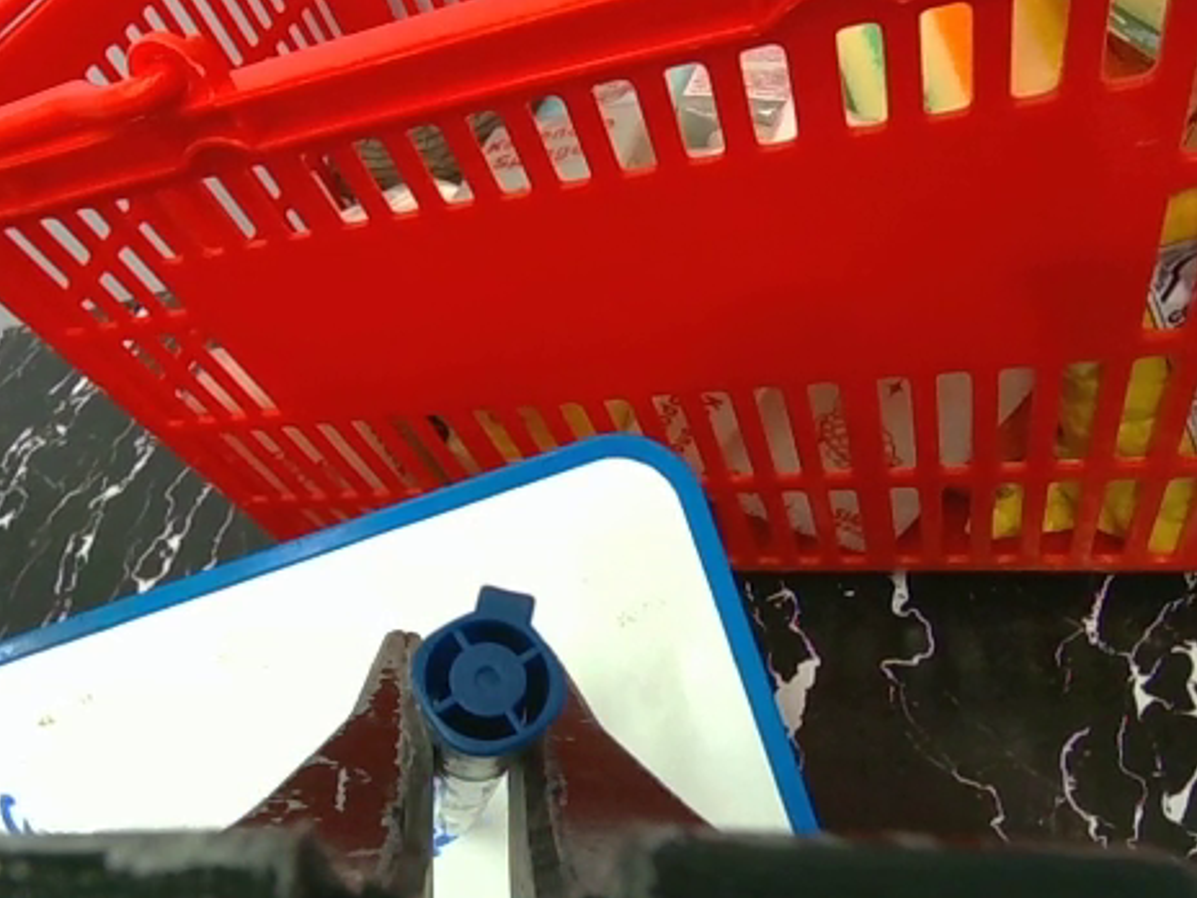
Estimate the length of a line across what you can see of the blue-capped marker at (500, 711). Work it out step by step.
True size ~ 1.4 cm
Edge pixels: (427, 722), (562, 702)
Apparent size = sqrt((562 - 427)**2 + (722 - 702)**2) = 136 px
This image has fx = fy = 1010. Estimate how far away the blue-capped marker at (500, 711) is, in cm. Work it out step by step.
Depth = focal length * true size / apparent size = 1010 * 1.4 / 136 = 10.4 cm
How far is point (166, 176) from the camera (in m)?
0.25
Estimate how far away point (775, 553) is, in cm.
35.5
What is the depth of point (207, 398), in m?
0.35
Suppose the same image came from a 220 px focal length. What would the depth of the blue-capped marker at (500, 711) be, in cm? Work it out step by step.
Depth = focal length * true size / apparent size = 220 * 1.4 / 136 = 2.3 cm
